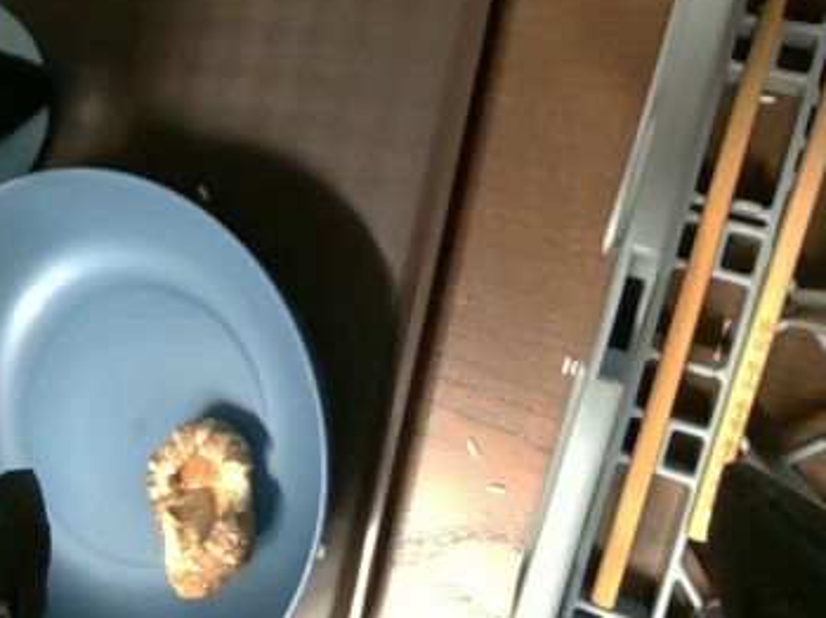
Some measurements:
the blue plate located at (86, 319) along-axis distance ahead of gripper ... 8.3 inches
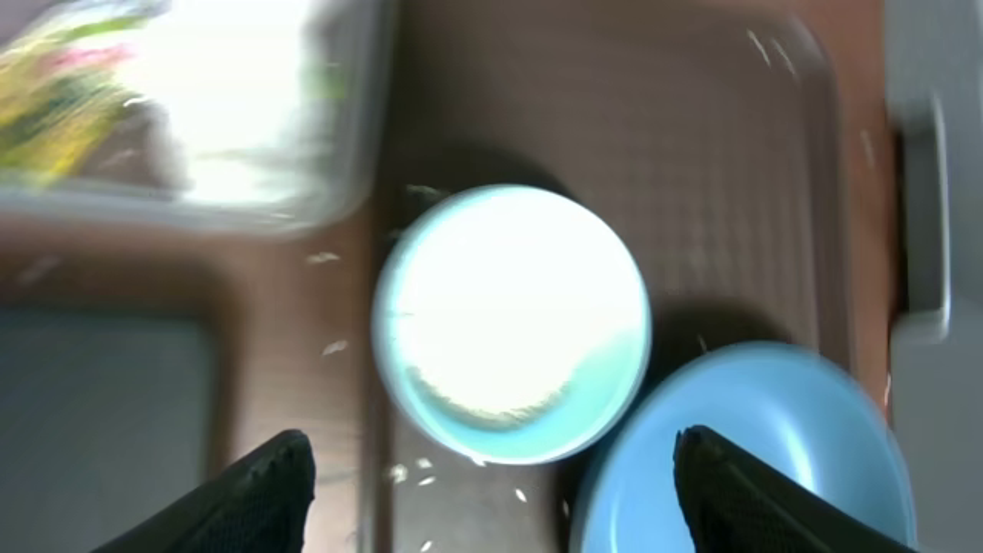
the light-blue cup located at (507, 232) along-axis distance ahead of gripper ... 6.3 inches
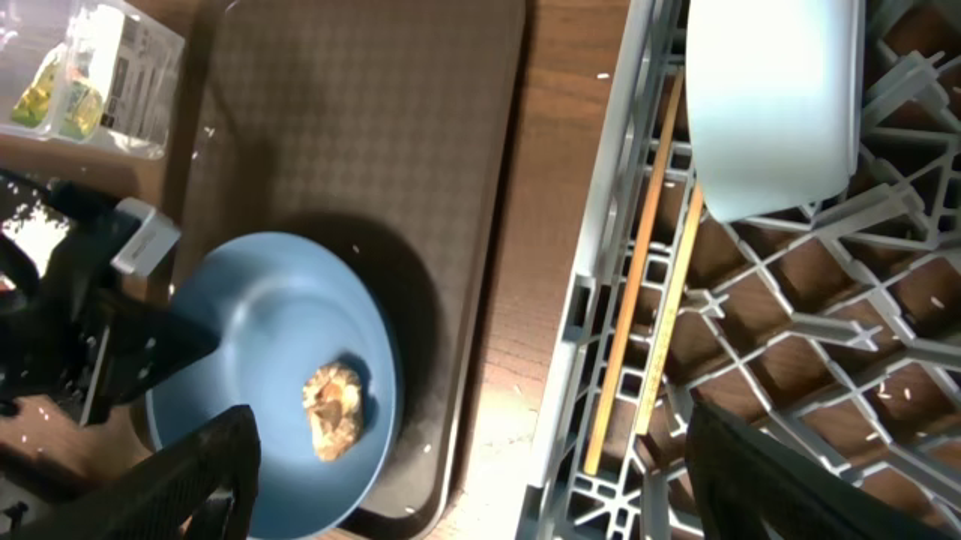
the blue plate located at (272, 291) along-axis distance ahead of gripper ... 9.6 inches
